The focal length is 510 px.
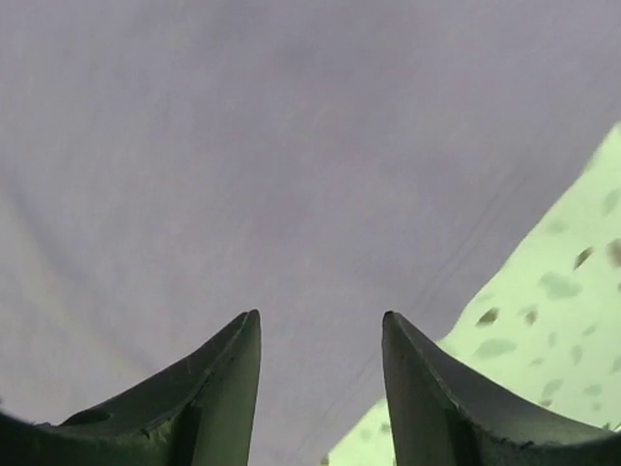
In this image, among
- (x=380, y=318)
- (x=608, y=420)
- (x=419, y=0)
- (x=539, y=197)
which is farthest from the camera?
(x=608, y=420)

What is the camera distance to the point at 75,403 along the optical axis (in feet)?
1.04

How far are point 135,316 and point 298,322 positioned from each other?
0.09m

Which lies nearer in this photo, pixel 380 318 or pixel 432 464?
pixel 432 464

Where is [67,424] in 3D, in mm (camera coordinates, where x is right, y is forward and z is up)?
(-34, 70, -27)

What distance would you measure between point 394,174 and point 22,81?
0.18m

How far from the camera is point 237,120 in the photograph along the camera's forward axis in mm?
245

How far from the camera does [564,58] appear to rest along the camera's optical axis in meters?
0.23

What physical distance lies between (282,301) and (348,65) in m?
0.13

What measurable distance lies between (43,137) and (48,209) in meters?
0.04

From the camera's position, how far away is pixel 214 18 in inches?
8.91

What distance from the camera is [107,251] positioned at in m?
0.27

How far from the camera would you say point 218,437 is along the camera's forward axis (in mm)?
91

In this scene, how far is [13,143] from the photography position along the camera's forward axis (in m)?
0.25

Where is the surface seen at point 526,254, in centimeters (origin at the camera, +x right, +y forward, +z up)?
(11.8, 27.4, -1.2)

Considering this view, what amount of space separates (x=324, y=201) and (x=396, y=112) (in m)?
0.06

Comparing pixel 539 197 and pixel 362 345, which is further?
pixel 362 345

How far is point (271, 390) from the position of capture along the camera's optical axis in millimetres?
313

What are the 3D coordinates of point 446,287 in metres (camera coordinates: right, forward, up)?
(0.077, 0.282, -0.031)

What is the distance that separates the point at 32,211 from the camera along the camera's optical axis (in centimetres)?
26.4

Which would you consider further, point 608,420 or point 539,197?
point 608,420

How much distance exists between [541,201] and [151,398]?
235 millimetres

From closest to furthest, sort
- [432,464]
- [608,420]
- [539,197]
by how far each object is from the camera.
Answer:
[432,464] < [539,197] < [608,420]
